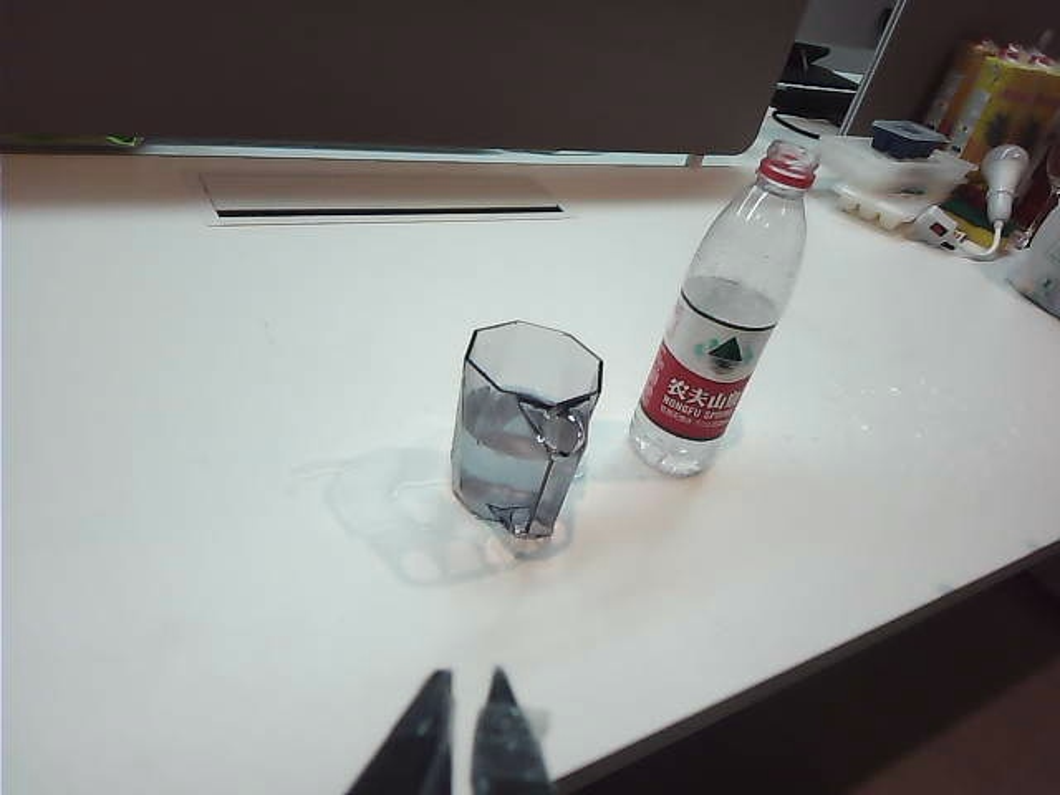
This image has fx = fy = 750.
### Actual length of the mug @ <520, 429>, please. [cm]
12.3 centimeters

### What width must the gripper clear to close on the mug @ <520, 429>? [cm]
7.7 centimeters

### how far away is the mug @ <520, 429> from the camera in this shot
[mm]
403 millimeters

